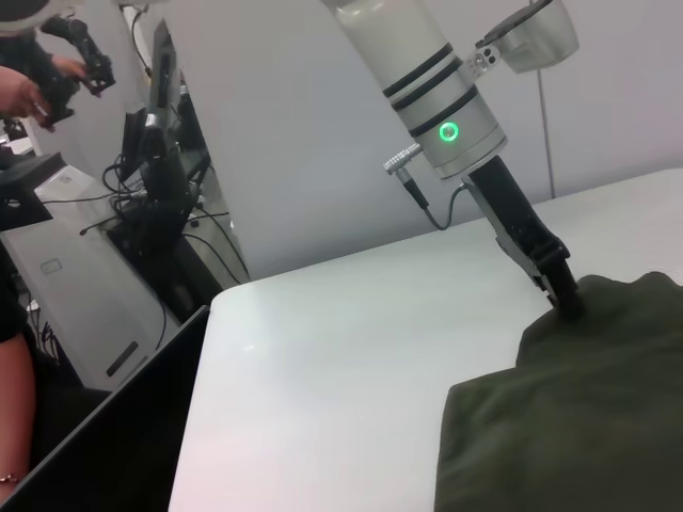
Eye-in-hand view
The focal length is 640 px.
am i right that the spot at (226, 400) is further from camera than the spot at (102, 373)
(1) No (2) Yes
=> (1)
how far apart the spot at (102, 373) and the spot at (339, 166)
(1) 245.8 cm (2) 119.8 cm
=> (2)
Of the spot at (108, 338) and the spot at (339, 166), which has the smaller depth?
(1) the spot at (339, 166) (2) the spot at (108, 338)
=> (1)
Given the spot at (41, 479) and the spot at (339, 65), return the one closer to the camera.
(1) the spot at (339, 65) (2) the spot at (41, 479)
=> (2)
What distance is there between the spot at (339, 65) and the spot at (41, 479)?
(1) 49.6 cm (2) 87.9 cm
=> (1)
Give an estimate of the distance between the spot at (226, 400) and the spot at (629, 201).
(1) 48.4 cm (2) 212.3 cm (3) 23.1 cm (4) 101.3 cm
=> (1)
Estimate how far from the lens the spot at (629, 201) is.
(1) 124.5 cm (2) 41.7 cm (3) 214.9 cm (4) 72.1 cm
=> (4)
